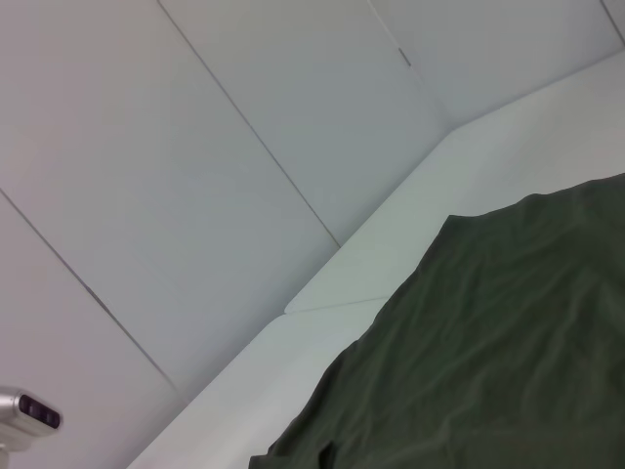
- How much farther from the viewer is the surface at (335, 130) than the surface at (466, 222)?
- 40.9 cm behind.
